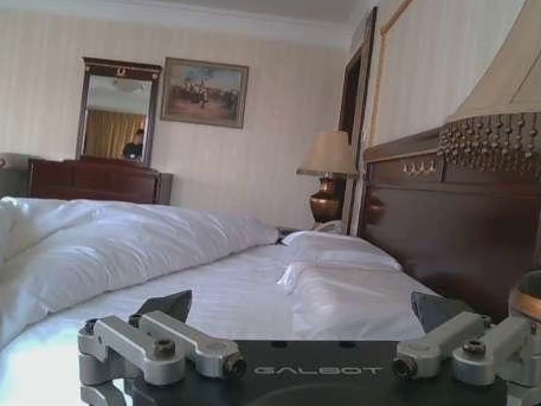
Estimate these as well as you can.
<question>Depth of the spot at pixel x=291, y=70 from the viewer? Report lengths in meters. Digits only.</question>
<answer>4.47</answer>
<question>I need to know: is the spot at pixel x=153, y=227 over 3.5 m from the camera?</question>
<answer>No.</answer>
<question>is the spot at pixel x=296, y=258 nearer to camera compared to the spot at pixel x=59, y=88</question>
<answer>Yes.</answer>
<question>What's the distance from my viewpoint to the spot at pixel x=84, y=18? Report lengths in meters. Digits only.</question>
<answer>4.44</answer>
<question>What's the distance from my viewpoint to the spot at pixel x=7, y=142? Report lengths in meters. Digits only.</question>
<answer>4.49</answer>
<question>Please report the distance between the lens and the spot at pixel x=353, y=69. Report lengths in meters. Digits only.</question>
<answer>4.13</answer>
